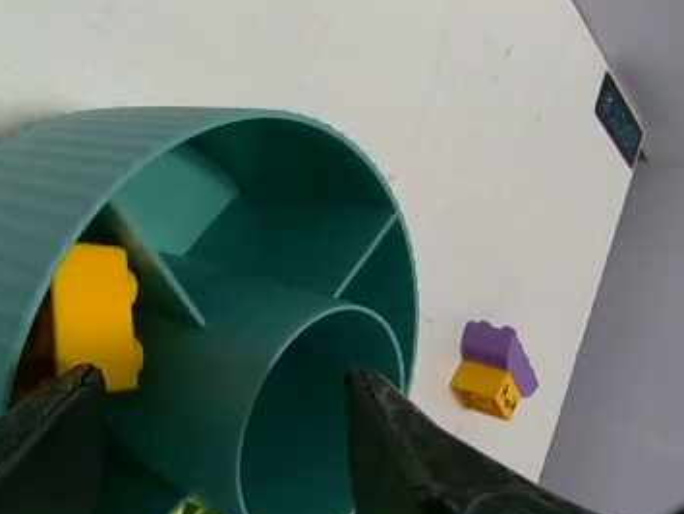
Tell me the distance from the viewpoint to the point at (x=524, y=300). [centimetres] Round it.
55cm
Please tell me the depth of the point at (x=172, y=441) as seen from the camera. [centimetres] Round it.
17cm
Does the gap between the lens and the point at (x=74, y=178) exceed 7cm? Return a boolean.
true
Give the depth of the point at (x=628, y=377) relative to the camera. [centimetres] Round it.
68cm
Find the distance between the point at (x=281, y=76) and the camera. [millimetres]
320mm
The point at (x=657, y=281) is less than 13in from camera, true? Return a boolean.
false
